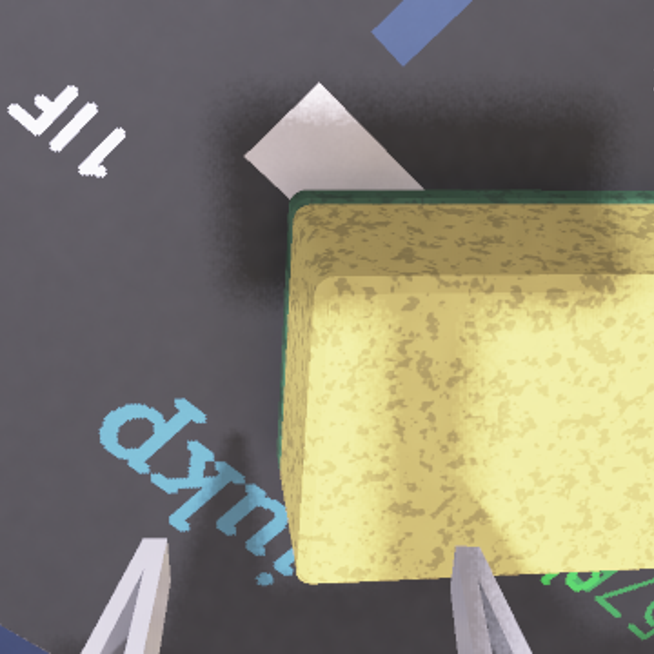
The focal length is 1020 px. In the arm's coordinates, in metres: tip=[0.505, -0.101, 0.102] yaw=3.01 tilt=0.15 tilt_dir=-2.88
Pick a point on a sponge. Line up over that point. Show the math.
Sponge: pixel (558, 378)
Spot straight below the gripper: (261, 300)
Gap right in the picture ≈ 0.044 m
Gap up in the picture ≈ 0.004 m
Picture right, in the arm's axes = (cos(yaw), sin(yaw)) = (cos(3.01), sin(3.01)) = (-0.991, 0.131)
Picture up, in the arm's axes = (-sin(yaw), cos(yaw)) = (-0.131, -0.991)
Move = gap right * picture right + gap up * picture up = 0.044 * (-0.991, 0.131) + 0.004 * (-0.131, -0.991) = (-0.044, 0.002) m
Goal = tip + move = (0.505, -0.101) + (-0.044, 0.002) = (0.461, -0.099) m
Length of the move = sqrt((-0.044)^2 + 0.002^2) = 0.044 m
Lined up before moving (within 0.02 m)? 0.044 >= 0.02, so no
